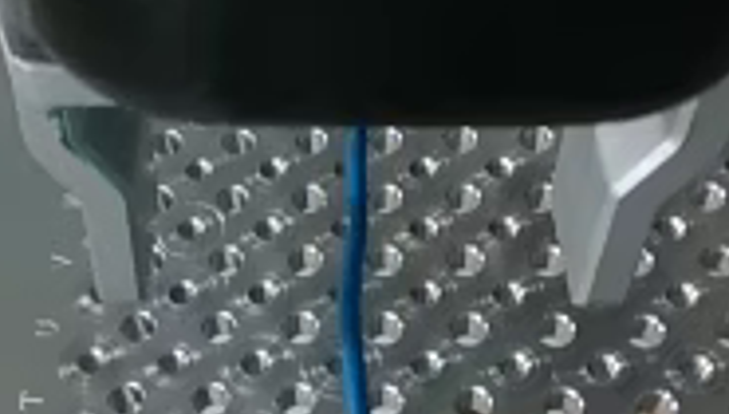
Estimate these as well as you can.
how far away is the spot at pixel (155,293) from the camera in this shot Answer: 29.4 centimeters.
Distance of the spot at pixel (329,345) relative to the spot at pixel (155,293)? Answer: 4.6 centimeters.
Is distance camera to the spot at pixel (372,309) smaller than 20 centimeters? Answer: No.
